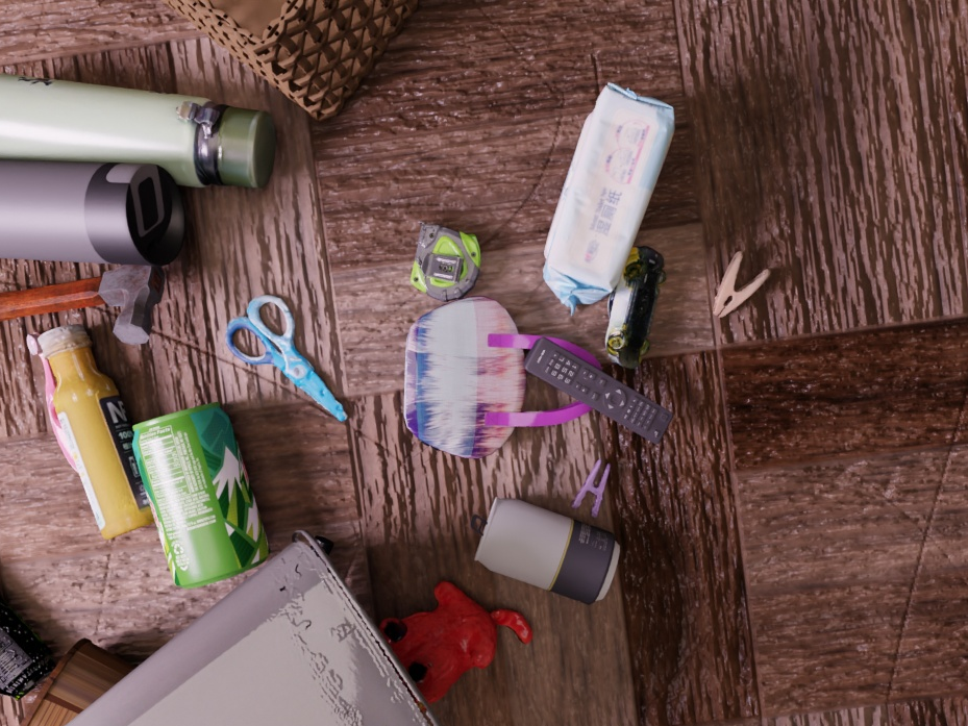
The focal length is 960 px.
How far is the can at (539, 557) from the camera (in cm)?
82.3
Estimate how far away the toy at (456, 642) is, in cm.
84.1
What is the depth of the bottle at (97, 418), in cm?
83.5
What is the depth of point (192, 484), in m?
0.78
